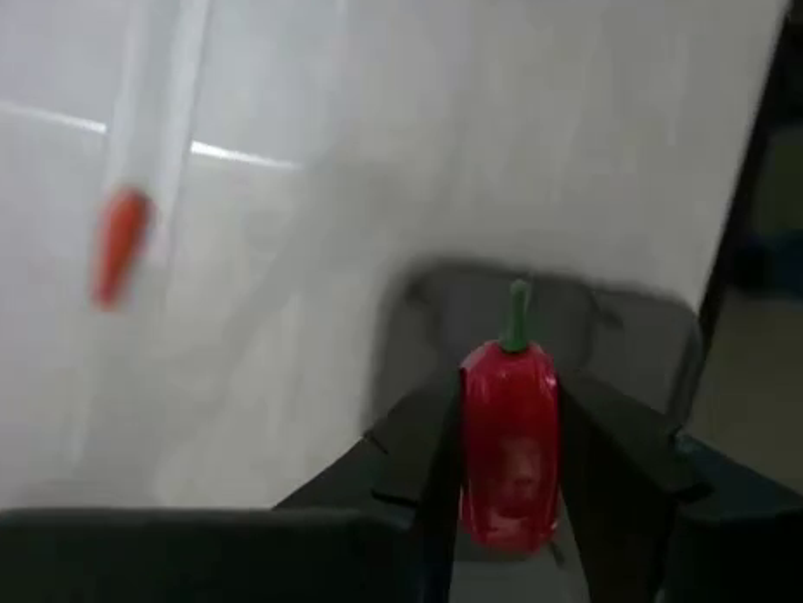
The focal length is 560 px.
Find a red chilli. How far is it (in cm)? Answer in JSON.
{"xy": [509, 439], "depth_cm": 9.2}
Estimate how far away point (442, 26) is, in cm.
27.3
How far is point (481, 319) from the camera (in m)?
0.31
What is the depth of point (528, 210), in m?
0.30
